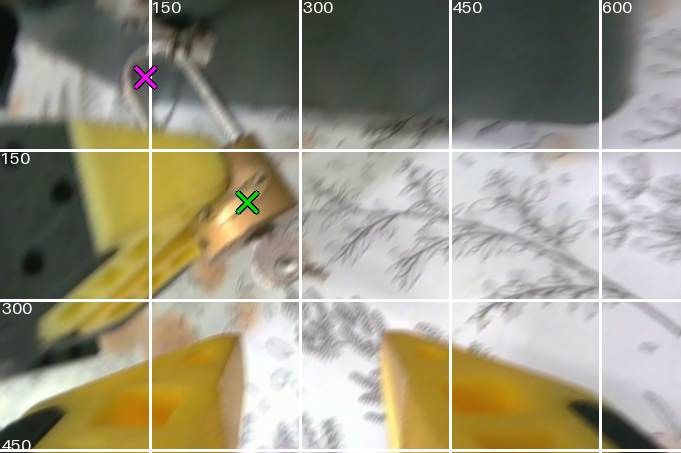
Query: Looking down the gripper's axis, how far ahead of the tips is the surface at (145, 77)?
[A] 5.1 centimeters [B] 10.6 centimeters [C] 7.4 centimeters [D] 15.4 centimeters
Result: [D]
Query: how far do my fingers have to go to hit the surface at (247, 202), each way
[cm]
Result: 1.7 centimeters to the left / 1.3 centimeters up / 4.2 centimeters forward
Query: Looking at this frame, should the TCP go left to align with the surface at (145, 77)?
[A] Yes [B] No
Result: [A]
